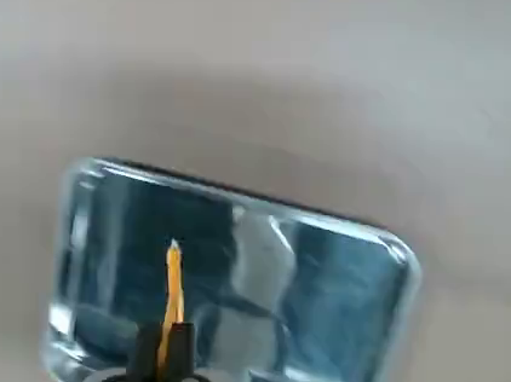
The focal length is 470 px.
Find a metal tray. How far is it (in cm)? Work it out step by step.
Location: (299, 294)
Edges: (58, 269), (403, 314)
Apparent size = √((403 − 58)² + (314 − 269)²) = 348 px
Actual size ≈ 27.5 cm
Depth = focal length × actual size ÷ apparent size = 470 × 27.5 ÷ 348 = 37.1 cm
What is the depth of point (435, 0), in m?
0.303
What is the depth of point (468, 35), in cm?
30.1
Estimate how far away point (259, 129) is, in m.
0.347
